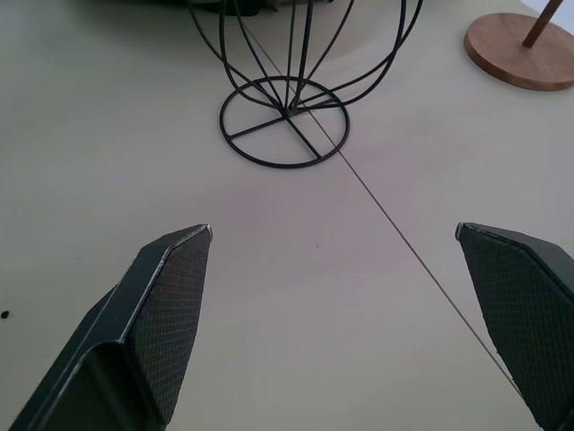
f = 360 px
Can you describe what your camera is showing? Two dark gripper fingers are open above a pale surface crossed by a thin line, with a black wire stand or basket and part of a round wooden base further away.
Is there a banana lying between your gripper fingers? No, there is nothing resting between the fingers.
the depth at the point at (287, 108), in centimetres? In this image, the depth of the point at (287, 108) is roughly 33.3 cm.
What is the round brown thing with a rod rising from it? A wooden stand's base
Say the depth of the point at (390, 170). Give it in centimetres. Measured from the camera, the point at (390, 170) is 30.6 cm away.
